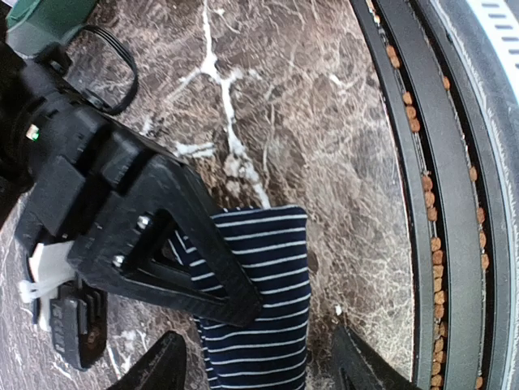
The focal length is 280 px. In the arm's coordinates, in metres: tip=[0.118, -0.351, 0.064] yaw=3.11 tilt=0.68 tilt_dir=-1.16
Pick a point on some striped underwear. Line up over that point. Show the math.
Striped underwear: pixel (262, 355)
Spot straight below the gripper: (277, 326)
Offset right in the picture ~ -0.007 m
Offset up in the picture ~ -0.014 m
Picture right, in the arm's axes = (cos(yaw), sin(yaw)) = (cos(3.11), sin(3.11)) = (-1.000, 0.032)
Picture up, in the arm's axes = (-sin(yaw), cos(yaw)) = (-0.032, -1.000)
Move = offset right * picture right + offset up * picture up = -0.007 * (-1.000, 0.032) + (-0.014) * (-0.032, -1.000) = (0.007, 0.014) m
Goal = tip + move = (0.118, -0.351) + (0.007, 0.014) = (0.125, -0.337) m
Distance to move = sqrt(0.007**2 + 0.014**2) = 0.016 m
Lined up before moving (within 0.02 m)? 0.016 < 0.02, so yes
